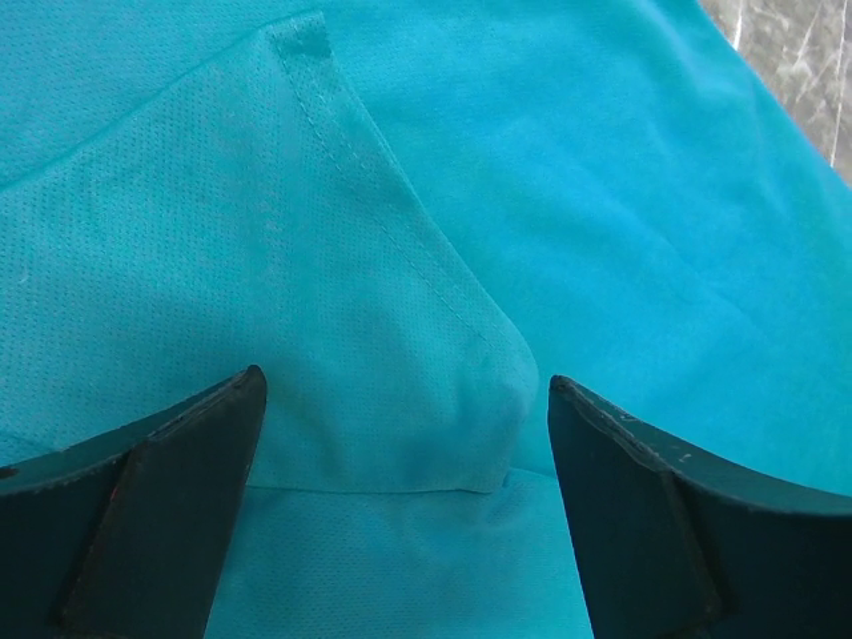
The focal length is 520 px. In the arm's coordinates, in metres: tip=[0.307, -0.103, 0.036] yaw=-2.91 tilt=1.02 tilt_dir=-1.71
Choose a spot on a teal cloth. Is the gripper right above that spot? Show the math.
Teal cloth: pixel (622, 225)
Spot straight below the gripper: (381, 381)
Gap right in the image ~ 0.111 m
Gap up in the image ~ 0.062 m
Image right, in the arm's axes = (cos(yaw), sin(yaw)) = (cos(-2.91), sin(-2.91)) = (-0.973, -0.230)
Image up, in the arm's axes = (-sin(yaw), cos(yaw)) = (0.230, -0.973)
Move = gap right * image right + gap up * image up = 0.111 * (-0.973, -0.230) + 0.062 * (0.230, -0.973) = (-0.094, -0.086) m
Goal = tip + move = (0.307, -0.103) + (-0.094, -0.086) = (0.213, -0.189) m
Distance to move = sqrt((-0.094)**2 + (-0.086)**2) = 0.127 m
Lined up (within 0.02 m)? 0.127 >= 0.02, so no
